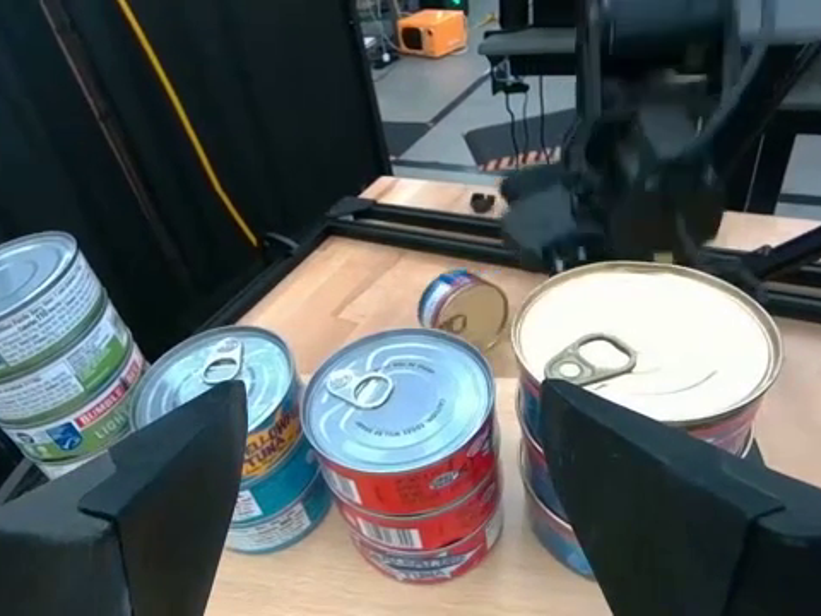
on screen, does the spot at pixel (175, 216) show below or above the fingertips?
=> Above
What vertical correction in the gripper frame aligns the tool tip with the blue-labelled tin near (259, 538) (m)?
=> down by 0.158
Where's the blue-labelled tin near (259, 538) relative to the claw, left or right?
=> left
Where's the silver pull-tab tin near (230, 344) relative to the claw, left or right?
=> left
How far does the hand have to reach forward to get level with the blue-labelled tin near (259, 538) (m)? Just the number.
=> 0.141
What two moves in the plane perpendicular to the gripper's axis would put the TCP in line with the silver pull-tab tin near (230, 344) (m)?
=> left by 0.069, then down by 0.064
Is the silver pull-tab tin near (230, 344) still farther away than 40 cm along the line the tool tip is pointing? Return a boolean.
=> False
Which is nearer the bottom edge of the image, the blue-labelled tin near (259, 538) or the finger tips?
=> The blue-labelled tin near (259, 538)
